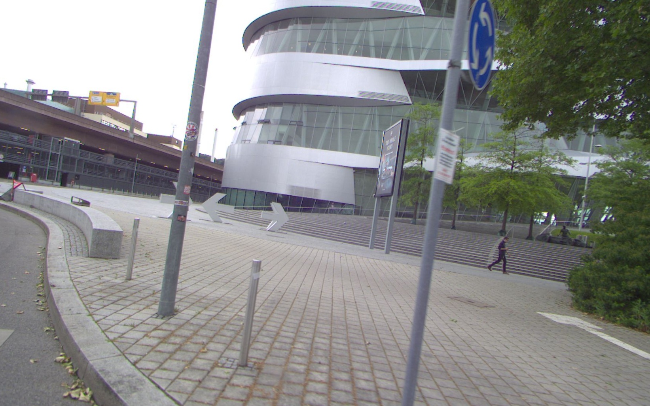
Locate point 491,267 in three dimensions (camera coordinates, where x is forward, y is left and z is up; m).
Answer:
(19.47, -8.15, -3.05)

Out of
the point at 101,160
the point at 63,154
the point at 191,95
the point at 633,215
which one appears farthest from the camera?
the point at 101,160

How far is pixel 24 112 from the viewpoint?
5887 cm

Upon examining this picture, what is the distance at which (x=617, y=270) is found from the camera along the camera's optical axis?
945 cm

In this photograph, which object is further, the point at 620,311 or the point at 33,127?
the point at 33,127

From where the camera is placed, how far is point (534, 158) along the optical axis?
111 feet

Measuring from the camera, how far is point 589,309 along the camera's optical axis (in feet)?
31.3

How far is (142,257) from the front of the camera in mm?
7898

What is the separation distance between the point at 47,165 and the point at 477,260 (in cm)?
6459

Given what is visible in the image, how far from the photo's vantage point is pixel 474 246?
26836 mm

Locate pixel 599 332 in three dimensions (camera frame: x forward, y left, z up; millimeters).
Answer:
(7537, -5183, -2366)

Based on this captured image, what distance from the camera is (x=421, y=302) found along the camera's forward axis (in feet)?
25.6

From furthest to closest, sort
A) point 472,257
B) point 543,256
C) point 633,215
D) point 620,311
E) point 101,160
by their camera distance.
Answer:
point 101,160 > point 543,256 > point 472,257 > point 633,215 > point 620,311

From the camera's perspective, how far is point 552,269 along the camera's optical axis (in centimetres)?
2210

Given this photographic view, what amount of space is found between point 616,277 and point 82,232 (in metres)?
12.8

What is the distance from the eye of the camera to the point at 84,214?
9.71 meters

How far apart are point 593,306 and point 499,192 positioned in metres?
24.1

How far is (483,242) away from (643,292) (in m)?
20.7

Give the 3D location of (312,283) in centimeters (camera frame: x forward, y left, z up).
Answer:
(790, 27, -158)

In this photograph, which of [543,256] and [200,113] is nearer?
[200,113]

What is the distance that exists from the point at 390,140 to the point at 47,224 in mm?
15645

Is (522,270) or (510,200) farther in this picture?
(510,200)

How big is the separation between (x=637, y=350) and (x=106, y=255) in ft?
30.0
